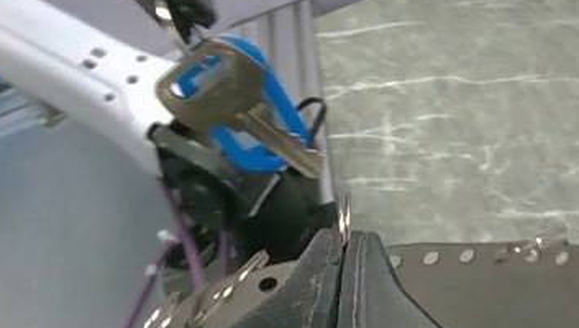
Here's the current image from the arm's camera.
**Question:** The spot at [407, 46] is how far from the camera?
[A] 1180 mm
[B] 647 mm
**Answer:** B

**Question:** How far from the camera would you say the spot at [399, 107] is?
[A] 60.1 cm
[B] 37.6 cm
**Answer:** A

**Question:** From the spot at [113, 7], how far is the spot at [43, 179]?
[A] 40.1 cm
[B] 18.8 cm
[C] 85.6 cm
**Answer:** B

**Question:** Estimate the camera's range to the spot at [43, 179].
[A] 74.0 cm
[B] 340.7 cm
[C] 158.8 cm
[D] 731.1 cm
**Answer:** A

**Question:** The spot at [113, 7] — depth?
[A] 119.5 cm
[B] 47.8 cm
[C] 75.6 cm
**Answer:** C

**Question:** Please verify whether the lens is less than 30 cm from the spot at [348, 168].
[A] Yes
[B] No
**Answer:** B

